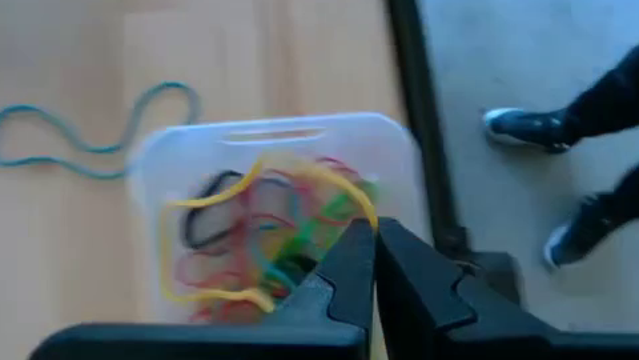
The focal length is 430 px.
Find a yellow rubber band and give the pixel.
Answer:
(360, 194)

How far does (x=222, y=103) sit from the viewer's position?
11.40 inches

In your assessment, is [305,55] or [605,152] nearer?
[305,55]

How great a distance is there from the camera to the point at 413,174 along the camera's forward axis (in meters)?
0.297

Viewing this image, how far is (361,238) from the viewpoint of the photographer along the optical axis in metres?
0.092

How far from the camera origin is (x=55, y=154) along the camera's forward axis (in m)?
0.270

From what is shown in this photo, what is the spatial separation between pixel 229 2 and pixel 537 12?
101.2 cm

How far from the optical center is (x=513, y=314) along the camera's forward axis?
6.1 centimetres

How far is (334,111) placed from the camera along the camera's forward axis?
300 mm

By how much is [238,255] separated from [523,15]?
1058mm

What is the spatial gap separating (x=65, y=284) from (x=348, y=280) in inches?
9.86

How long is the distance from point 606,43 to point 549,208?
47.1 cm

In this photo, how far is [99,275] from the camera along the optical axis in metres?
0.264

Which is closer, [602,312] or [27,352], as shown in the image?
[27,352]

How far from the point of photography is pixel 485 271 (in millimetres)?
258

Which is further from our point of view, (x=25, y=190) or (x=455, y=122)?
(x=455, y=122)

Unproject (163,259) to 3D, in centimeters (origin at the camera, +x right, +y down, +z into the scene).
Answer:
(-9.8, 4.9, 27.0)

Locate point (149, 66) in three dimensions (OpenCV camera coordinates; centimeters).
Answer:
(-11.5, -7.7, 28.7)
